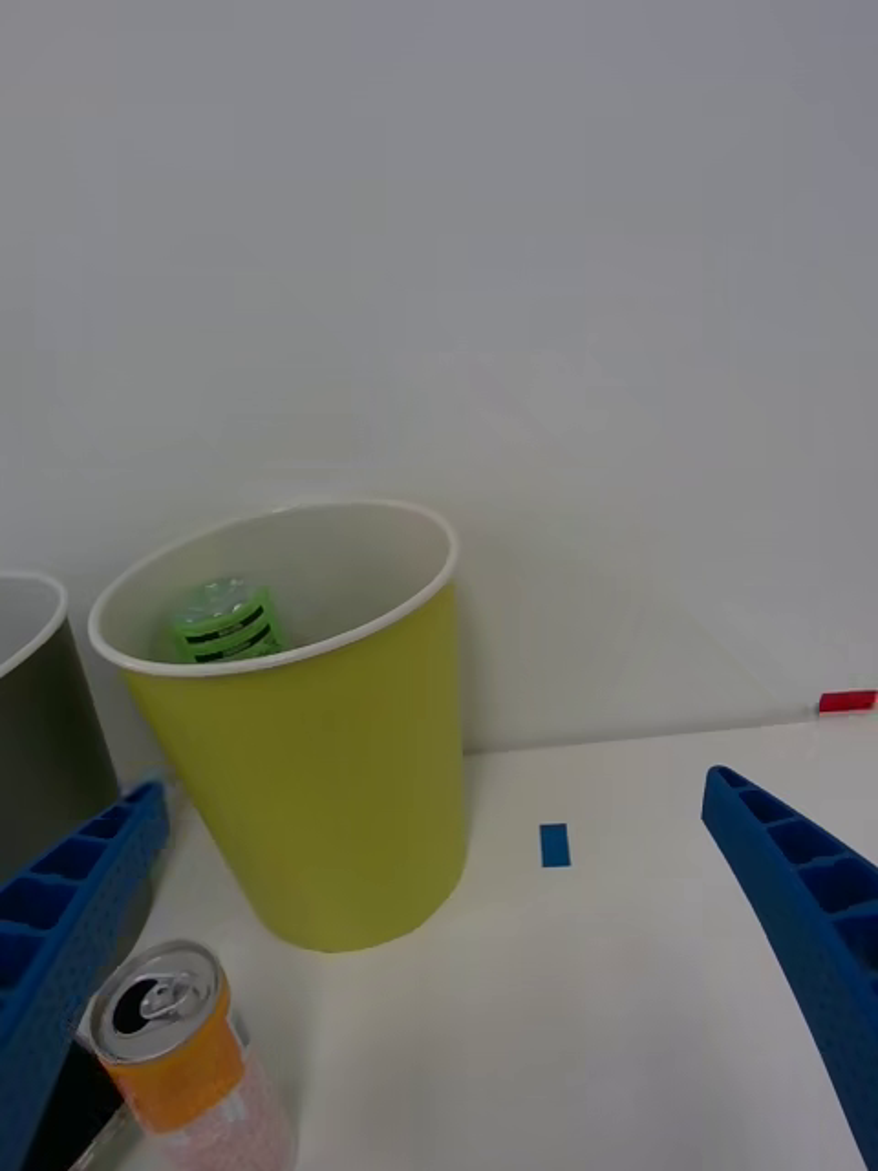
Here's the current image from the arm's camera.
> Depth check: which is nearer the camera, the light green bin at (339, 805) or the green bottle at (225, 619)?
The light green bin.
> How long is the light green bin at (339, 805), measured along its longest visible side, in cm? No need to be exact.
27 cm.
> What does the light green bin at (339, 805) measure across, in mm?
170 mm.
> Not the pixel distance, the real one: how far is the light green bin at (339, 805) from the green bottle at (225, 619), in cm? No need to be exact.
14 cm.
